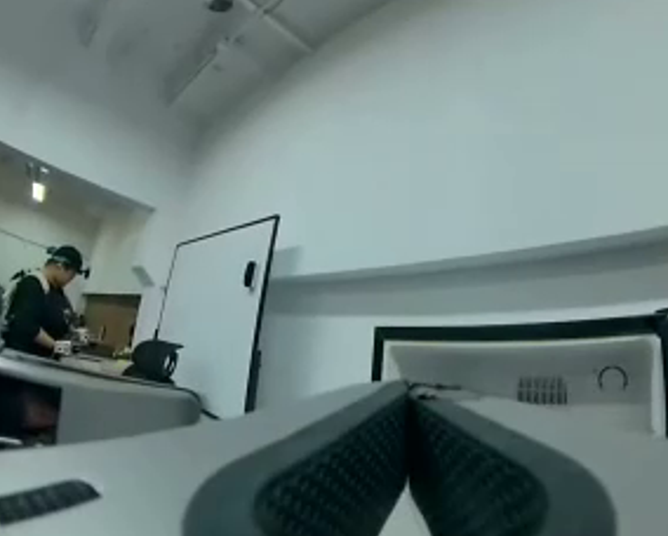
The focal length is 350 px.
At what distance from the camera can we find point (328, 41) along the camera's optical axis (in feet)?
6.809

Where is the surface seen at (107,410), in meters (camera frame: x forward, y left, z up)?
(0.135, 0.092, -0.058)

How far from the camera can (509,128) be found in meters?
0.988

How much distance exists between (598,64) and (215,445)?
4.170 feet

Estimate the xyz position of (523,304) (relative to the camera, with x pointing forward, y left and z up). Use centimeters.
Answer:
(97.3, -55.9, -12.4)

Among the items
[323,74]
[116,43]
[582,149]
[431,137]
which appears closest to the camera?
[582,149]

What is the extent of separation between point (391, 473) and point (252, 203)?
210.1 cm

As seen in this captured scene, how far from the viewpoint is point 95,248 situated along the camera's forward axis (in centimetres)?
532.4

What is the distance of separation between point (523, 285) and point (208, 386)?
4.656ft

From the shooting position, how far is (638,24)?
689 mm

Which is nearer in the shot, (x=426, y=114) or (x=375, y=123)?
(x=426, y=114)

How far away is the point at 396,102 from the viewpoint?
4.640 ft

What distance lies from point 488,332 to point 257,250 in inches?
51.14

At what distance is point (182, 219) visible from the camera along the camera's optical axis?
297.0 cm

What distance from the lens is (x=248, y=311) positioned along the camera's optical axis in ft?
5.041

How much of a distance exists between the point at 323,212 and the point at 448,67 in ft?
2.715

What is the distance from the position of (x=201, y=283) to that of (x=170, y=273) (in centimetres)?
56.1

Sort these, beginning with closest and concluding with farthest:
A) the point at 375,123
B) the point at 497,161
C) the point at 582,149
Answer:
the point at 582,149, the point at 497,161, the point at 375,123

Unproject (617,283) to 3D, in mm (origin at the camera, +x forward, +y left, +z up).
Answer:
(779, -756, -68)

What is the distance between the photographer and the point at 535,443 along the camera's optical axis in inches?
2.77

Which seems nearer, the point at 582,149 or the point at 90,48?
the point at 582,149

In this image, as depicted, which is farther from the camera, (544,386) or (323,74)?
(323,74)

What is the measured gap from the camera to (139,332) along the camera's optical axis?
306.6cm
